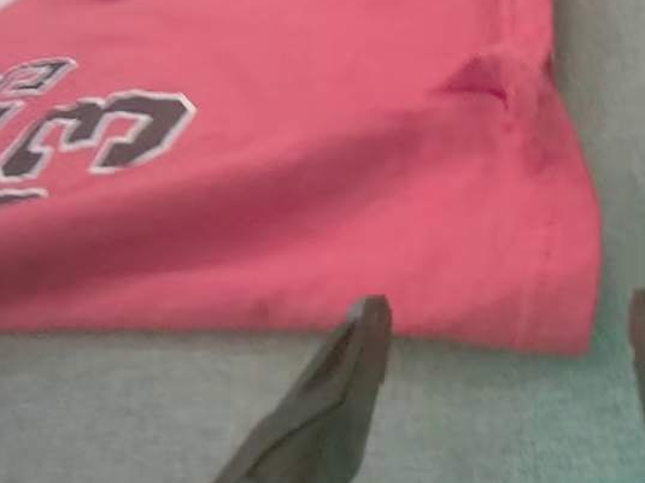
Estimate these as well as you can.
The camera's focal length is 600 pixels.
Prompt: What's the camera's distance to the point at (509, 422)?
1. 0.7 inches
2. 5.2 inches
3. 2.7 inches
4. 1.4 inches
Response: 2. 5.2 inches

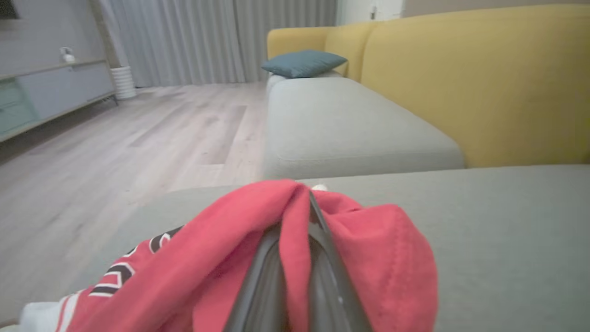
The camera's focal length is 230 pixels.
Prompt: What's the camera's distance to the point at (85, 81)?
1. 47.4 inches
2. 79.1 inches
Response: 2. 79.1 inches

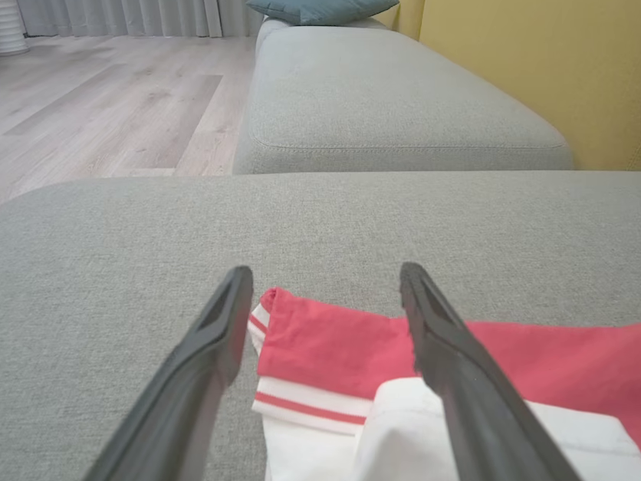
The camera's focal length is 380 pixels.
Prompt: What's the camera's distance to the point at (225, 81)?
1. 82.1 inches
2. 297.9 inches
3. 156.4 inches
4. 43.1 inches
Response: 1. 82.1 inches

